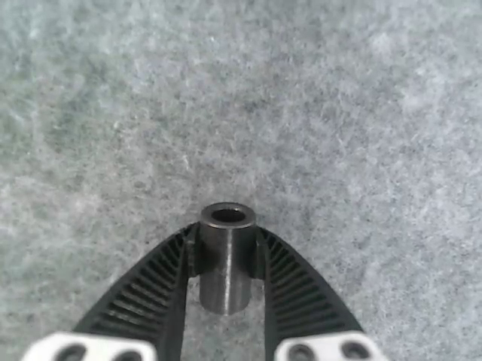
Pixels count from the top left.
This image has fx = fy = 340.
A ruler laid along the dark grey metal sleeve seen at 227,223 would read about 39 mm.
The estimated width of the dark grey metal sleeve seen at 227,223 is 16 mm.
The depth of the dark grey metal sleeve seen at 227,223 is 110 mm.
